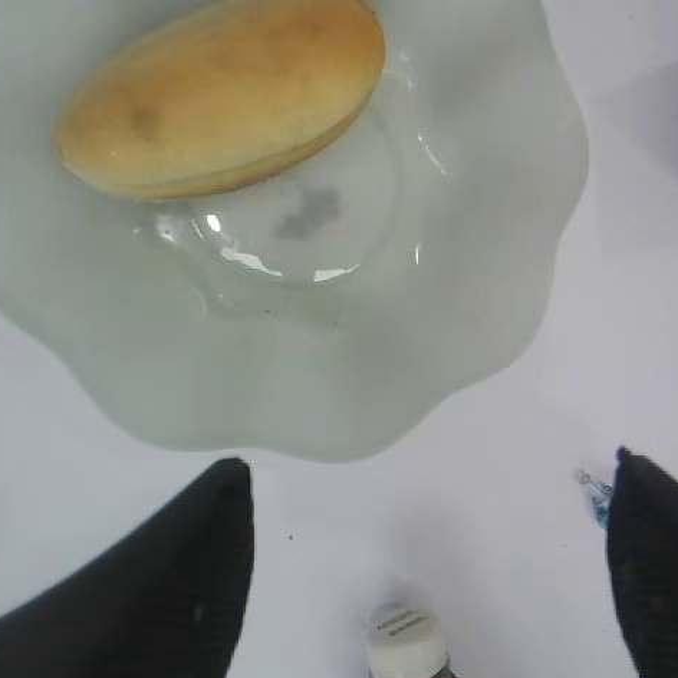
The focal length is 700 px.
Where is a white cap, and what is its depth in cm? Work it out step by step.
Position in the image: (407, 647)
Endpoints: (368, 645), (444, 645)
Size in the image = 444 - 368 = 76 px
Actual size ~ 3.0 cm
Distance = focal length * actual size / size in the image = 700 * 3.0 / 76 = 27.6 cm
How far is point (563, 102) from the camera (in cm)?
26.6
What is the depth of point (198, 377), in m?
0.270
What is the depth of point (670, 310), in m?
0.334
